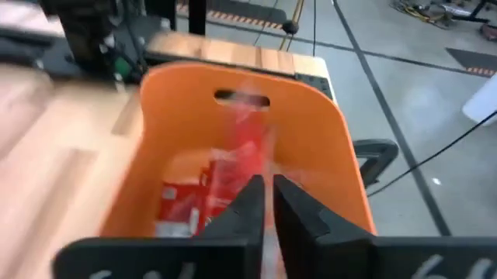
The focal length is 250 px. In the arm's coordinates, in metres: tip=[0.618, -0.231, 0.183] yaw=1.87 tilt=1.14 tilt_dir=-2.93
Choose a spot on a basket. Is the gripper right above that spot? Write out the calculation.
Basket: at (326, 139)
Going straight down, the gripper lands: below the image
Error right in the image ≈ 0.082 m
Error up in the image ≈ 0.109 m
Image right, in the arm's axes = (cos(yaw), sin(yaw)) = (cos(1.87), sin(1.87)) = (-0.295, 0.956)
Image up, in the arm's axes = (-sin(yaw), cos(yaw)) = (-0.956, -0.295)
Move = error right · image right + error up · image up = 0.082 · (-0.295, 0.956) + 0.109 · (-0.956, -0.295) = (-0.128, 0.046) m
Target = tip + move = (0.618, -0.231) + (-0.128, 0.046) = (0.490, -0.185) m
Distance to move = √((-0.128)² + 0.046²) = 0.136 m
Lined up (within 0.02 m)? 0.136 ≥ 0.02, so no
